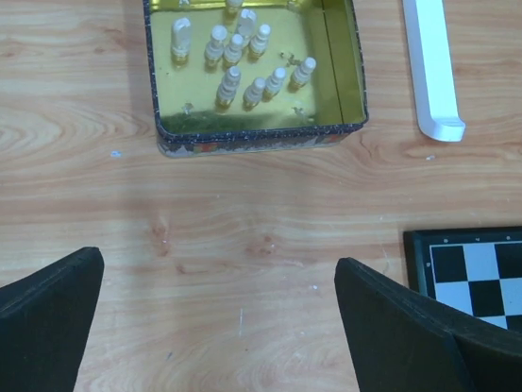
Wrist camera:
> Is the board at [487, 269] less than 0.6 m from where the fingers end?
Yes.
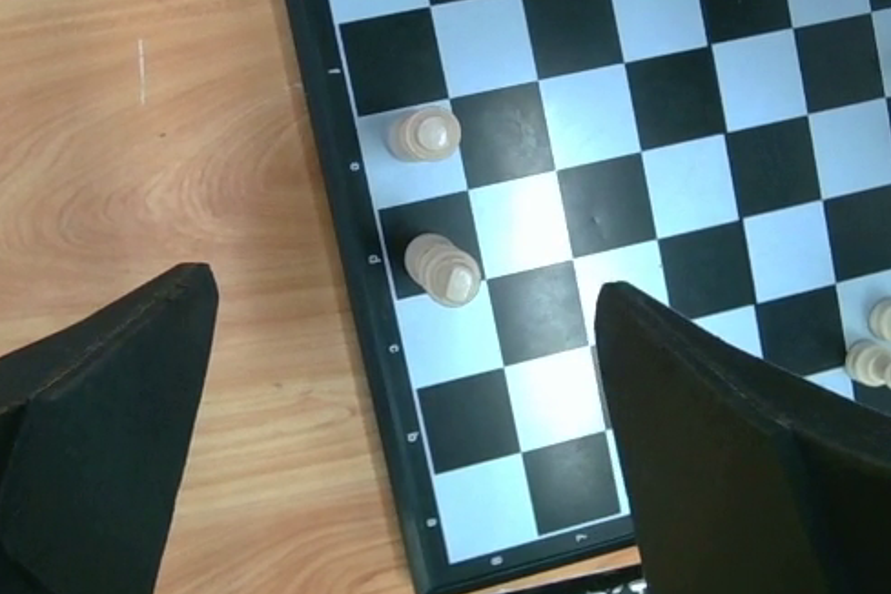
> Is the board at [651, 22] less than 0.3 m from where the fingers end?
Yes.
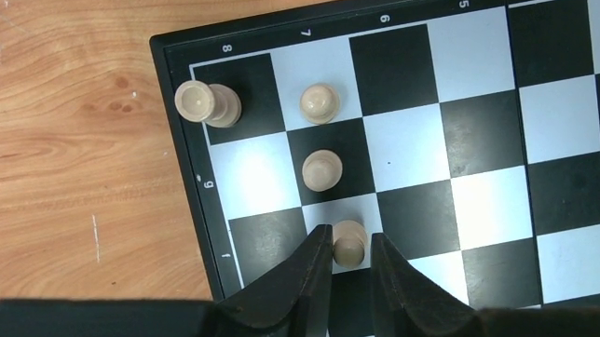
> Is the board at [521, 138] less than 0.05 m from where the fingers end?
No.
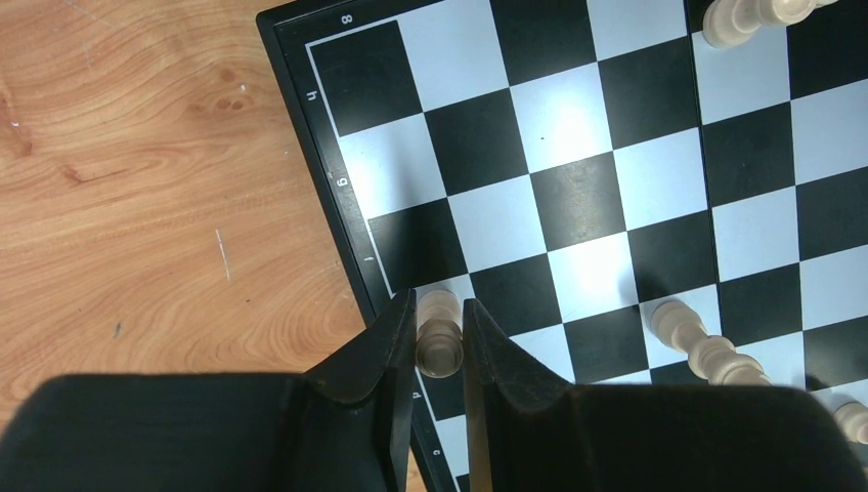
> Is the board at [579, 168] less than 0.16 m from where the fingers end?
Yes.
